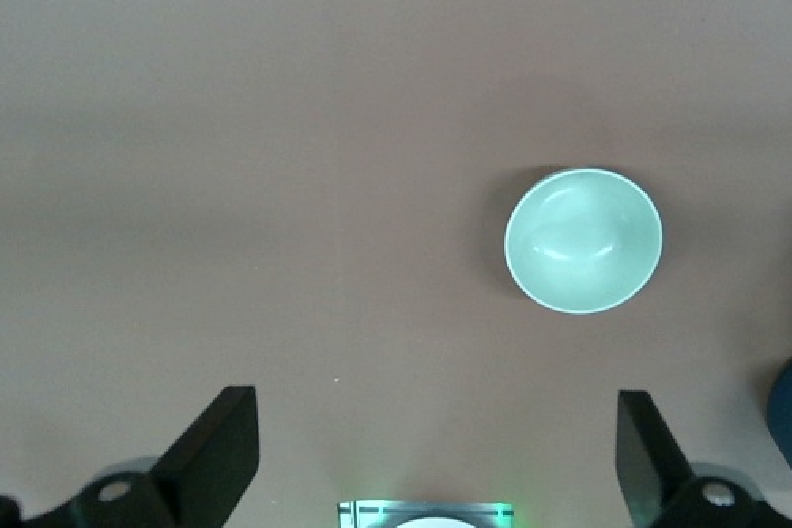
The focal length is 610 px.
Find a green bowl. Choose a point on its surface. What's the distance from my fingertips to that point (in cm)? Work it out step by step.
Where the fingertips would meet: pixel (442, 403), depth ≈ 16.4 cm
Green bowl: pixel (582, 241), depth ≈ 56.8 cm
Forward = object depth - fingertip depth = 56.8 - 16.4 = 40.4 cm
Right of the fingertips ≈ 10.3 cm
Down from the fingertips ≈ -0.4 cm
Distance = sqrt(forward^2 + right^2 + down^2) = sqrt(40.4^2 + 10.3^2 + (-0.4)^2) = 41.7 cm
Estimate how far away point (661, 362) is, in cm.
62.4
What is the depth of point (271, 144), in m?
0.552
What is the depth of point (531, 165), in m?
0.558
